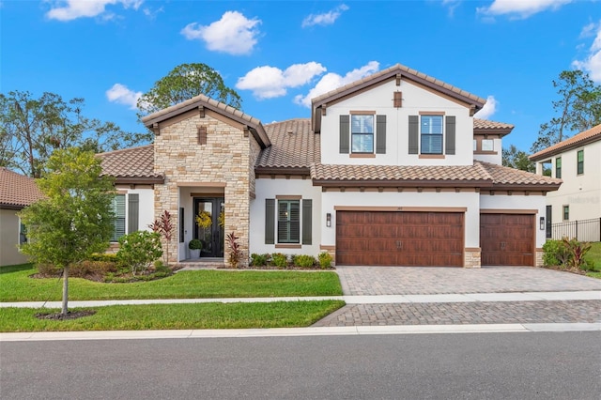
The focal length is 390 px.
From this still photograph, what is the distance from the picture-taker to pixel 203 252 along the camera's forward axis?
57.1ft

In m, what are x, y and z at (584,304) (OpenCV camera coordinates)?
(6.65, 2.45, 9.14)

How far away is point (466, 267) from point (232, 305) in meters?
10.2

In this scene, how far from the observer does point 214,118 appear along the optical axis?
50.3ft

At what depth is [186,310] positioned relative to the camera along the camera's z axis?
8.36m

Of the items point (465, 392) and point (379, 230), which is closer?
point (465, 392)

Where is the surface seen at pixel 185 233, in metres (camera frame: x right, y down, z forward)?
(-4.84, 1.40, 16.44)

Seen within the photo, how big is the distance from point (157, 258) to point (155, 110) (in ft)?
65.6

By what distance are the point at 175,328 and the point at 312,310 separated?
2.79m

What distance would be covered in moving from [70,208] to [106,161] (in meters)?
8.90

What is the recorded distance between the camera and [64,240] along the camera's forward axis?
8453 mm

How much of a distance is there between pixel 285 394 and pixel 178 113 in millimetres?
12973

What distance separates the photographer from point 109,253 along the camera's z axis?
50.5 ft

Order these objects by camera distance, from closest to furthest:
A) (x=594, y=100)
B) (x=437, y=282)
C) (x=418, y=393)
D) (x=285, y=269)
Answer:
(x=418, y=393), (x=437, y=282), (x=285, y=269), (x=594, y=100)

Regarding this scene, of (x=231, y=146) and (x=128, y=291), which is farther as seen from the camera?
(x=231, y=146)

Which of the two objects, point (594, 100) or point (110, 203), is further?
point (594, 100)

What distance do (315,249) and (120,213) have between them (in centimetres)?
805

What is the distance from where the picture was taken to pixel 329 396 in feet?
14.6

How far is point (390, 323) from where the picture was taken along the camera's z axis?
760cm

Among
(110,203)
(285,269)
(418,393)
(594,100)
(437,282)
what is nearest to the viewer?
(418,393)

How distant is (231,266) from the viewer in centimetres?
1484

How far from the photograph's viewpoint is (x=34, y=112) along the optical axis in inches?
1313

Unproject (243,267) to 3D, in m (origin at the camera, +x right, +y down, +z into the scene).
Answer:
(-2.18, 2.57, 14.98)
